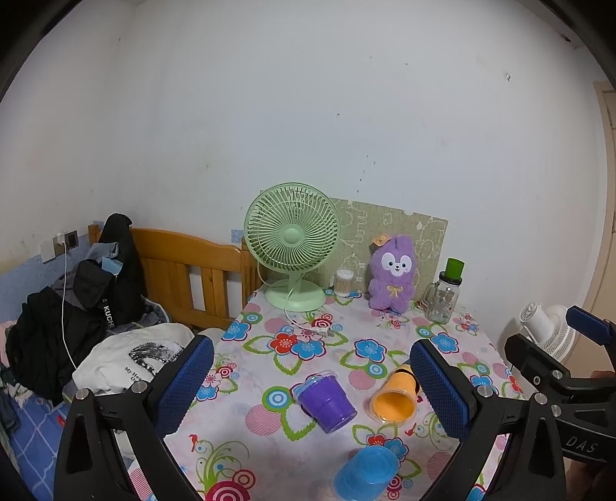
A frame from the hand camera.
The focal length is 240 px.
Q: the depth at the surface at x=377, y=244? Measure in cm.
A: ~66.4 centimeters
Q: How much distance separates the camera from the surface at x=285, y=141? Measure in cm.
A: ~62.6 centimeters
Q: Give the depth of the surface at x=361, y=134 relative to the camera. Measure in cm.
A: ~59.2 centimeters
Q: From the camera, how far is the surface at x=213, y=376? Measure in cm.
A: ~37.1 centimeters
